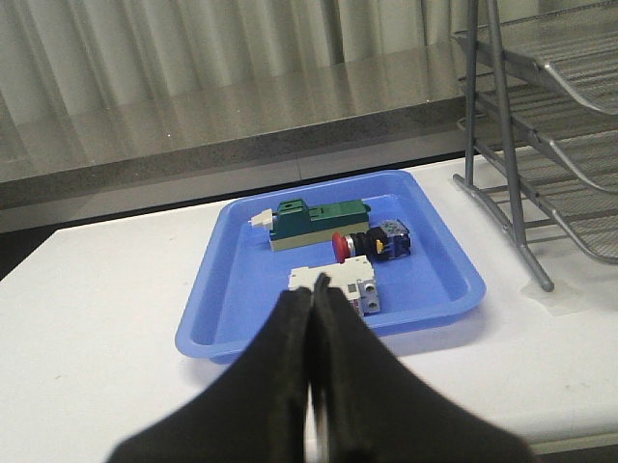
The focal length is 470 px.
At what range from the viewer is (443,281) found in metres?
0.43

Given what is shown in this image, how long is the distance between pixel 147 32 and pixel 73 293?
2.588ft

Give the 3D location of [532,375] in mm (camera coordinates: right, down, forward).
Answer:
(153, 114, 328)

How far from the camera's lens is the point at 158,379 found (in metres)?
0.40

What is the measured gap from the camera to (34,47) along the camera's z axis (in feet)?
3.78

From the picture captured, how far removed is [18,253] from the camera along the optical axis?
77.4cm

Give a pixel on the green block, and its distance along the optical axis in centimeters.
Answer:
(318, 220), 55.0 centimeters

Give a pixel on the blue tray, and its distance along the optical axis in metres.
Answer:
[440, 252], 0.454 metres

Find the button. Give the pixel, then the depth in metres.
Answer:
(367, 244), 0.487 metres

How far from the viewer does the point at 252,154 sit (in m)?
0.73

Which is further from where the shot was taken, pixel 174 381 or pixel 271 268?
pixel 271 268

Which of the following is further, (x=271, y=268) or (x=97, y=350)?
(x=271, y=268)

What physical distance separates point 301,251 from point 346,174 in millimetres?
225

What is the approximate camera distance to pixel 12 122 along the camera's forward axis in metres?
1.22

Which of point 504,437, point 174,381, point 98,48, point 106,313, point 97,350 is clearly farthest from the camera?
point 98,48

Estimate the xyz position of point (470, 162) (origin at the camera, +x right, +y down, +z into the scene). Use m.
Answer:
(0.196, -0.058, 0.579)

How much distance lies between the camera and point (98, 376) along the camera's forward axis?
16.61 inches

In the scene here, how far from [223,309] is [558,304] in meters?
0.30

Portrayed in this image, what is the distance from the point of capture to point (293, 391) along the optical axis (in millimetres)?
76

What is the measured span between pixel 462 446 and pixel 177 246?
1.981 ft
